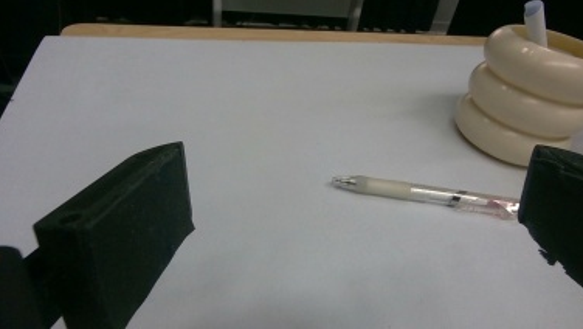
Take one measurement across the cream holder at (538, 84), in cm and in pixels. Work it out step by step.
Real size: about 12.5 cm
Opposite edges: (510, 162), (567, 36)
Size in pixels = sqrt((567 - 510)^2 + (162 - 36)^2) = 138 px
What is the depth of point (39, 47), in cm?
32.1
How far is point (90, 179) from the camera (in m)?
0.20
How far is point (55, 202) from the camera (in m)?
0.19
